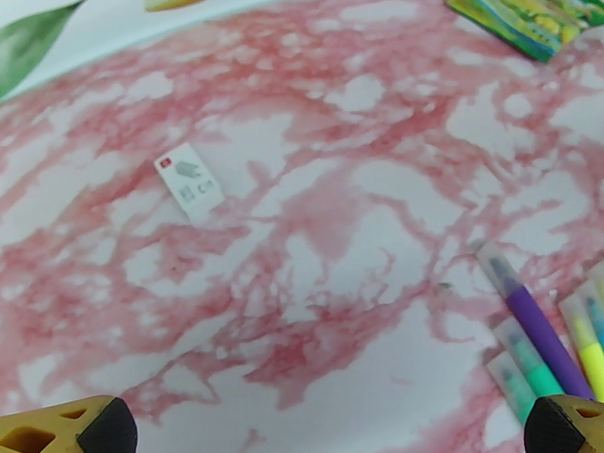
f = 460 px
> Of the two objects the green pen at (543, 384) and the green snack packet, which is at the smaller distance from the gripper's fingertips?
green pen
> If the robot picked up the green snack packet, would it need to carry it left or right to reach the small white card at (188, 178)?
left
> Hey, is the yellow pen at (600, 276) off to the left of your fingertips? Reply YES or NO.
NO.
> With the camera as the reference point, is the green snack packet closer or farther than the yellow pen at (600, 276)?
farther
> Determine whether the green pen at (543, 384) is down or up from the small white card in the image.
down
